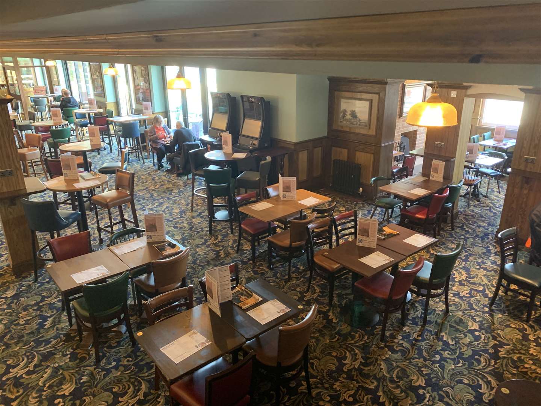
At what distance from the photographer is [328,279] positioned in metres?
4.43

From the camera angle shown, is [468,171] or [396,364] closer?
[396,364]

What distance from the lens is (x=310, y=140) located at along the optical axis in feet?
25.6

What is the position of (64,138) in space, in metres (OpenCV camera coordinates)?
(-4.85, -1.52, 9.25)

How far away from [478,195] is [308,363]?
5886 mm

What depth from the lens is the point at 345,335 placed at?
4020mm

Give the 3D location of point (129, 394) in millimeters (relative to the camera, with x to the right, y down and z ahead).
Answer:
(-1204, 1637, 3357)

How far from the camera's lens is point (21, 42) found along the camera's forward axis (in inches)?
78.7

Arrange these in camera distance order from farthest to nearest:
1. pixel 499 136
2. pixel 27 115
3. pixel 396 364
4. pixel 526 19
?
1. pixel 27 115
2. pixel 499 136
3. pixel 396 364
4. pixel 526 19

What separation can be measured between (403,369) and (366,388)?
17.4 inches

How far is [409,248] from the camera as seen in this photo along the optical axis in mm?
4246

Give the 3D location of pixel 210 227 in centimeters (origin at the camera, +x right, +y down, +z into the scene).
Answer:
(-95, 39, 617)

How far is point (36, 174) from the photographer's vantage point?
9125 mm

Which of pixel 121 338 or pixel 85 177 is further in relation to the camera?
pixel 85 177

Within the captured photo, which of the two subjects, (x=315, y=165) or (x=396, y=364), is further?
(x=315, y=165)

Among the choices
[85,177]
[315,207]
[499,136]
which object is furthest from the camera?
[499,136]

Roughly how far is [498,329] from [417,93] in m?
5.94

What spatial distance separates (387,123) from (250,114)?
2697 millimetres

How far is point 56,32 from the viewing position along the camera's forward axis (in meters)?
1.53

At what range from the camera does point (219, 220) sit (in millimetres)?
6367

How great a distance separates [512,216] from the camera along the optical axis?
5.75 m

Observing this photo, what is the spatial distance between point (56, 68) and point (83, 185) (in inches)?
547

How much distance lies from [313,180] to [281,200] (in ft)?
9.13
